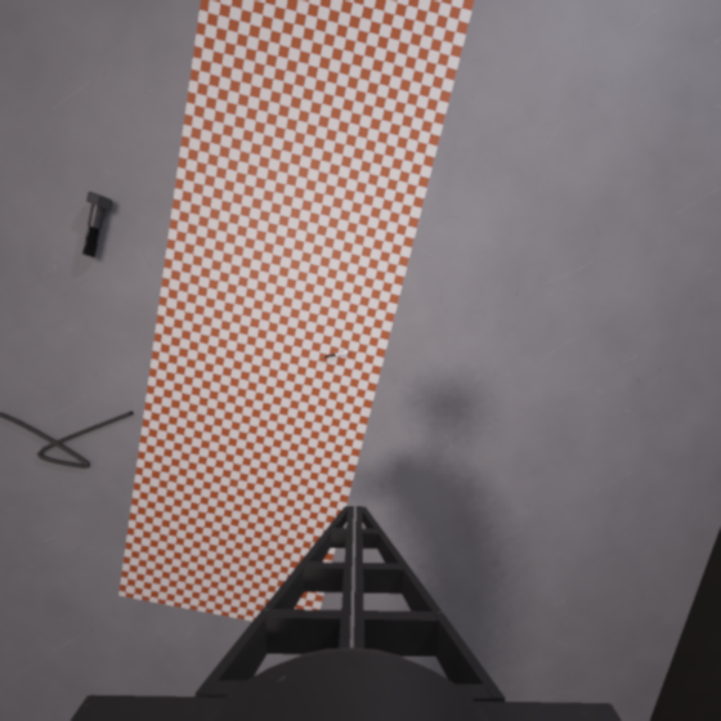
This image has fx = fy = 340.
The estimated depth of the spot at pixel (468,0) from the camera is 10.5 in.
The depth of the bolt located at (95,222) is 11.0 in.
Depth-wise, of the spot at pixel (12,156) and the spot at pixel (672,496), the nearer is the spot at pixel (12,156).
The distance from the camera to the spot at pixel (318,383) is 12.5 in.
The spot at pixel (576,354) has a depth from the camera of 12.4 in.
